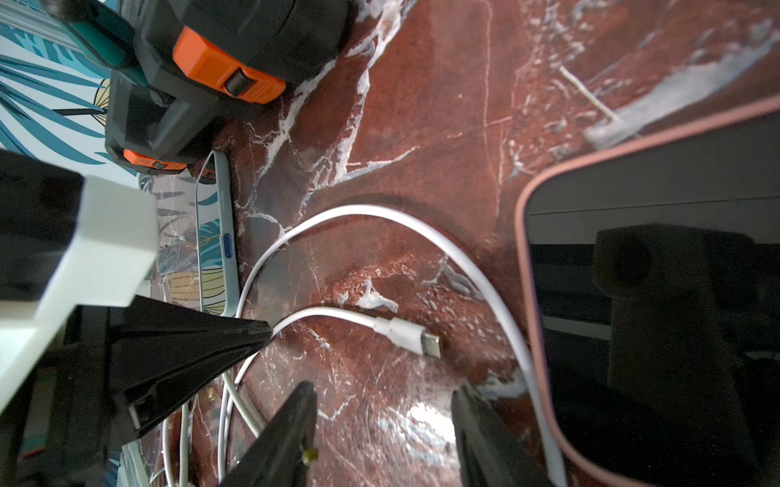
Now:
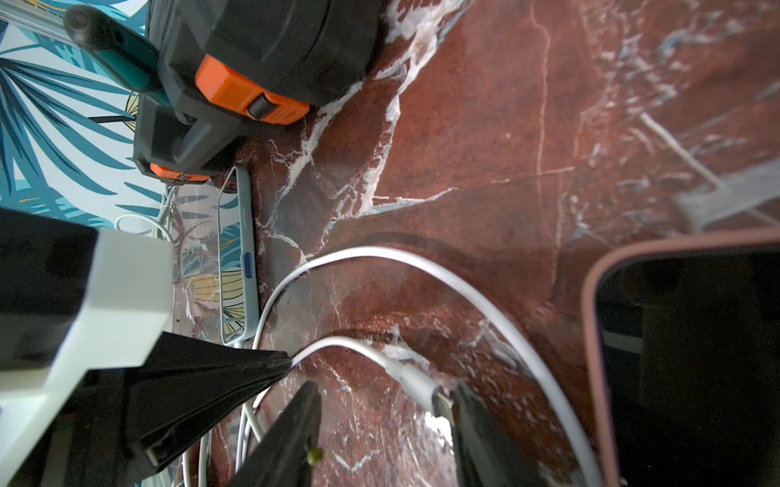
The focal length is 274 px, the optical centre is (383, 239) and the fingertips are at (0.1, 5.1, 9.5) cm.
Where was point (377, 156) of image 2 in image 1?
[350, 127]
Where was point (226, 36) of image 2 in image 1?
[203, 6]
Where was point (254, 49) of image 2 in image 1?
[231, 21]
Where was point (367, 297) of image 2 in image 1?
[342, 257]
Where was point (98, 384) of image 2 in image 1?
[80, 340]
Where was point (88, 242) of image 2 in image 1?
[76, 184]
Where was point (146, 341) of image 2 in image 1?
[131, 279]
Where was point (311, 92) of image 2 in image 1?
[287, 67]
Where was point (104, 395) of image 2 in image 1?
[86, 350]
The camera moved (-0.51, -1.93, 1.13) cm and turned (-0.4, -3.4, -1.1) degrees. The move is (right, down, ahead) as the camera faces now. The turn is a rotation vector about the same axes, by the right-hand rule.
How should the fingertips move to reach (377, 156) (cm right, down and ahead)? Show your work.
Match in image 1: (350, 127)
Lens distortion: small
Without the rotation = (350, 127) rotated by (0.4, 3.4, 1.1) degrees = (368, 125)
Disparity in y = 125 - 156 = -31 px
Pixels from centre = 125 - 239 = -114 px
Depth = (focal length * move down - pixels from centre * move ahead) / disparity = (274 * (-1.93) - (-114) * 1.13) / (-31) = (-528.82 - (-128.82)) / (-31) = -400 / (-31) = 12.9 cm
Right of the camera: about -0.3 cm
Down from the camera: about -3.6 cm
Offset = (right, down, depth) - fingertips = (-0.3, -3.6, 12.9) - (0.1, 5.1, 9.5) = (-0.4, -8.7, 3.4) cm
Would the fingertips close on that exact spot? no
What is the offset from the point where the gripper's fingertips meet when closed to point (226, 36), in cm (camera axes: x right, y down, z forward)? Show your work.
Match in image 1: (203, 6)
Lens distortion: small, but non-square pixels can throw off triangulation
Depth: about 11.0 cm
Right of the camera: about -6.3 cm
Down from the camera: about -7.6 cm
Offset = (right, down, depth) - fingertips = (-6.3, -7.6, 11.0) - (0.1, 5.1, 9.5) = (-6.4, -12.7, 1.5) cm
Would the fingertips close on that exact spot? no
